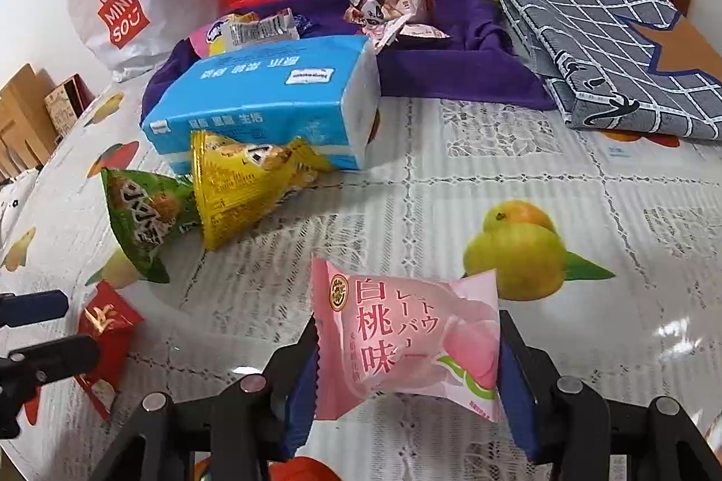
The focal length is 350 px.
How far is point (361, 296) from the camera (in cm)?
10.5
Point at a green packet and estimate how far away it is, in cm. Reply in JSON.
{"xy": [151, 208], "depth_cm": 15.7}
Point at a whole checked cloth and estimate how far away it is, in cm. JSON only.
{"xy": [618, 60], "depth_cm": 24.7}
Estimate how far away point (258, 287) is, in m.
0.165
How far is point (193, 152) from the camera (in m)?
0.172
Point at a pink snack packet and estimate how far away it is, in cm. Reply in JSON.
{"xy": [390, 335], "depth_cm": 9.8}
